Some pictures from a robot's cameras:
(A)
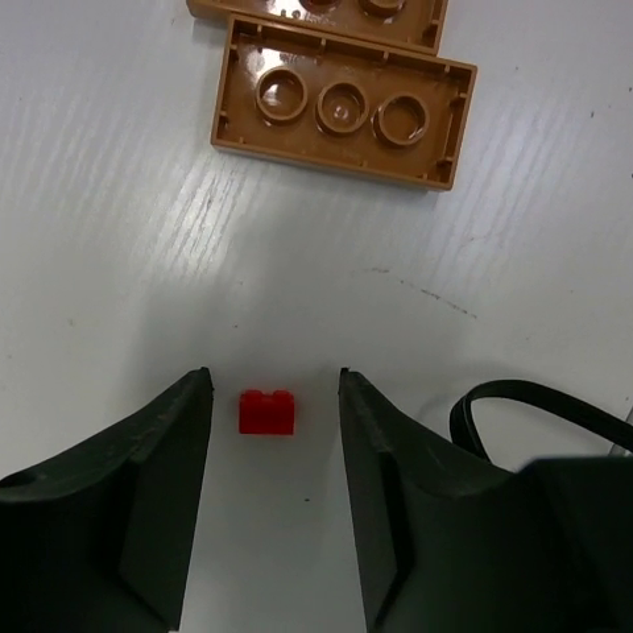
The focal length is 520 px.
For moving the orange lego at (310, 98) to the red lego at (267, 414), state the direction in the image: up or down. Down
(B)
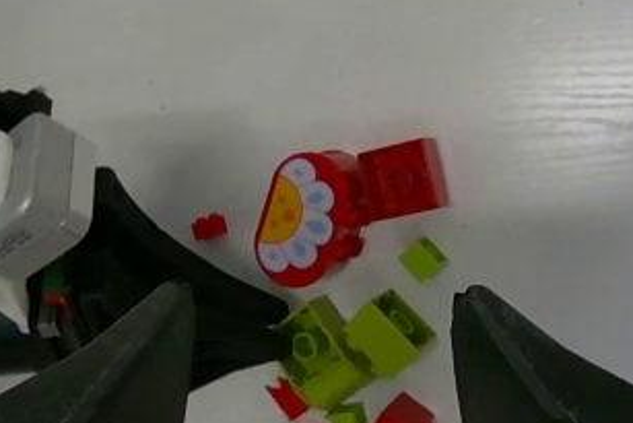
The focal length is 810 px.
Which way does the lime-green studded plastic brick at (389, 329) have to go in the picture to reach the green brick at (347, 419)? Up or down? Down
